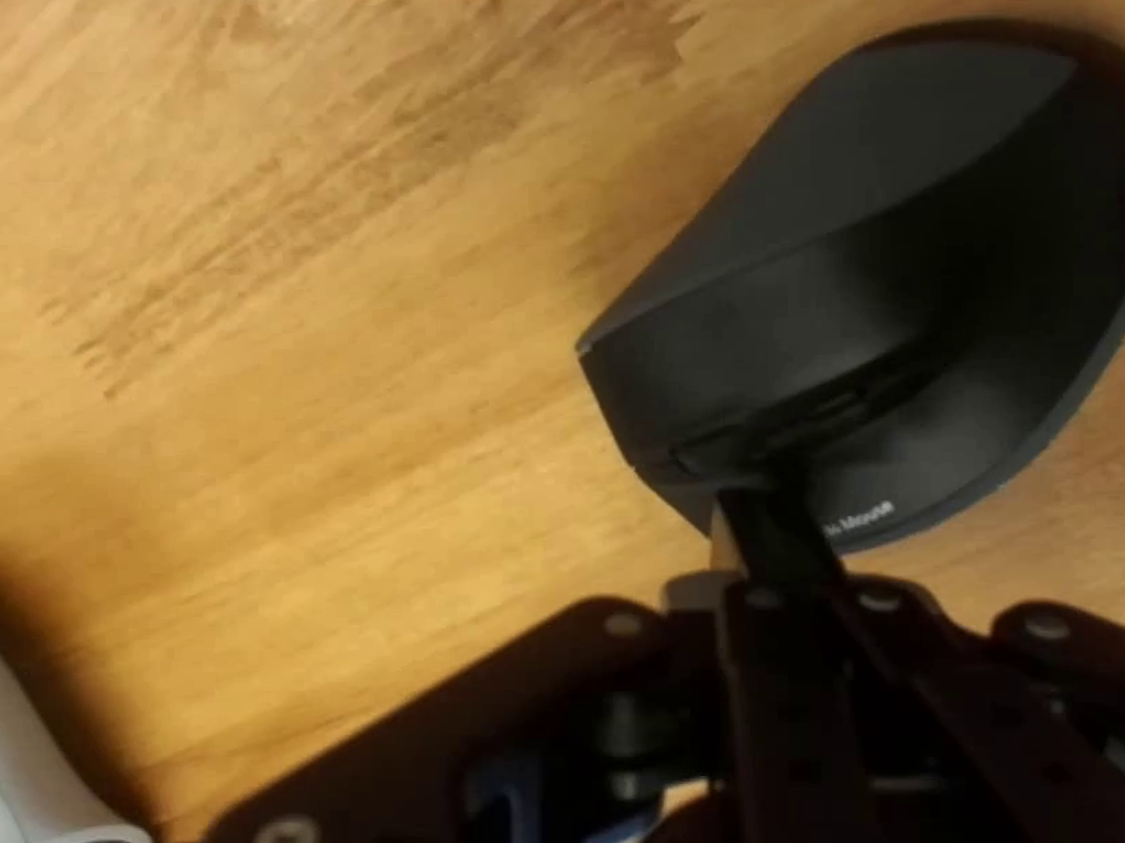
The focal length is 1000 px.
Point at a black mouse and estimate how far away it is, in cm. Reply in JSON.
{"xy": [851, 348], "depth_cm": 15.1}
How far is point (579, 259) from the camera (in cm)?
18.3
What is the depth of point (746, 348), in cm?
15.7
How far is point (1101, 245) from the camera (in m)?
0.147
